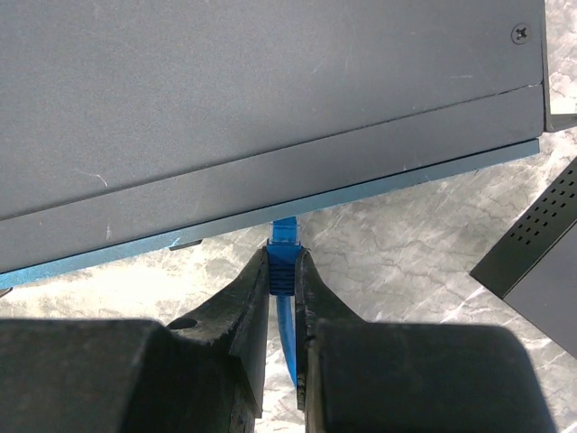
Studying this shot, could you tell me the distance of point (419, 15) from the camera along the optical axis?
0.094 meters

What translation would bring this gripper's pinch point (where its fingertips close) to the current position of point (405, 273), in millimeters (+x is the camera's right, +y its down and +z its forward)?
(56, 9, 13)

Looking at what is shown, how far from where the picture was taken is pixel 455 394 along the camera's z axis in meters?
0.029

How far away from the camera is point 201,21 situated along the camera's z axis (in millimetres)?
91

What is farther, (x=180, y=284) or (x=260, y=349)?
(x=180, y=284)

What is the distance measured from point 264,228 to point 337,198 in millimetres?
54

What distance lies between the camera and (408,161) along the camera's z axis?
104mm

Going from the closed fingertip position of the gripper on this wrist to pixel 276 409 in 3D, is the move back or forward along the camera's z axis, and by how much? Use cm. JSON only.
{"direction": "forward", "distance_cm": 2.3}

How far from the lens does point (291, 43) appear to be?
94 mm

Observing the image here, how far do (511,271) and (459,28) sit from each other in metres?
0.099

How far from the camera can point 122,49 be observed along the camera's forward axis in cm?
9.2

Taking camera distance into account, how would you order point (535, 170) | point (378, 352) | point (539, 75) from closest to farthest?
point (378, 352) → point (539, 75) → point (535, 170)

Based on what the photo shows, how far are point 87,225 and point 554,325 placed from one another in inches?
7.03

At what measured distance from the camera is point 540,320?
14.4cm

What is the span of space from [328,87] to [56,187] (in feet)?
0.269

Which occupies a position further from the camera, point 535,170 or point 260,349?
point 535,170

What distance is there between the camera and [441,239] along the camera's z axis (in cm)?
15.9

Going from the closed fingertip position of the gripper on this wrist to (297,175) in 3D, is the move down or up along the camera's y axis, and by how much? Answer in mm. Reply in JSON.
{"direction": "up", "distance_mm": 30}

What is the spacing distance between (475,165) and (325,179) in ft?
0.151

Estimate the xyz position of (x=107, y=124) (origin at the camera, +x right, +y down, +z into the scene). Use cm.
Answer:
(-5.2, -2.5, 9.7)

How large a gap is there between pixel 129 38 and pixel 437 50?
0.083 m

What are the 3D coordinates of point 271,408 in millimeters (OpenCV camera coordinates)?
(-11, 94, 171)

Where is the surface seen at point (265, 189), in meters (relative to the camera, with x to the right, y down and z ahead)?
(-0.009, -0.007, 0.104)

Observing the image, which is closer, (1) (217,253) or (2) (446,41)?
(2) (446,41)

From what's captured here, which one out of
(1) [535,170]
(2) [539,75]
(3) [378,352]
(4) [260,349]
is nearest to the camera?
(3) [378,352]

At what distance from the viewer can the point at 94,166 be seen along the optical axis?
0.099 metres

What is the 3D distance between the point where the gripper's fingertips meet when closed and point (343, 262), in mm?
29
